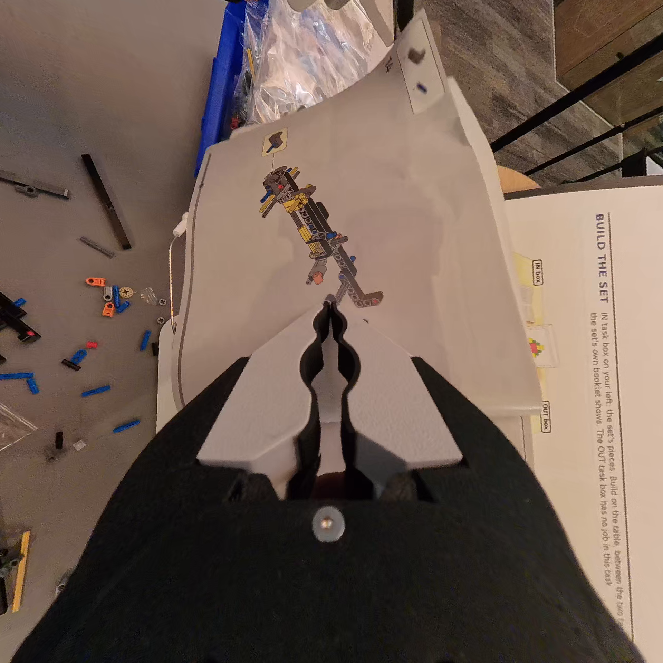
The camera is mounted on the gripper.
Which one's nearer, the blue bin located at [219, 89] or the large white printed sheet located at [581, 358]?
The large white printed sheet
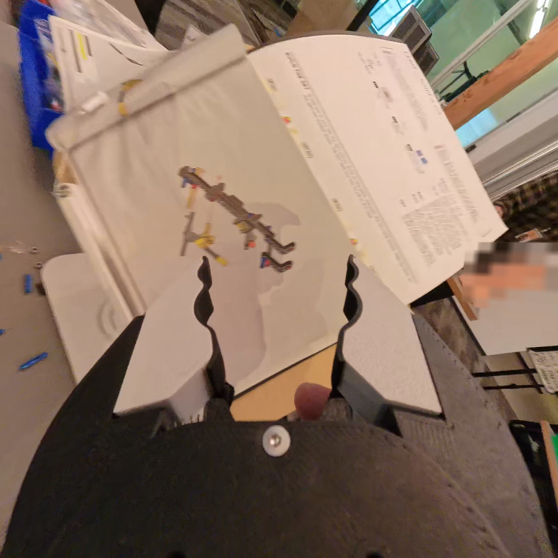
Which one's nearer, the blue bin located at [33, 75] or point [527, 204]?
The blue bin located at [33, 75]
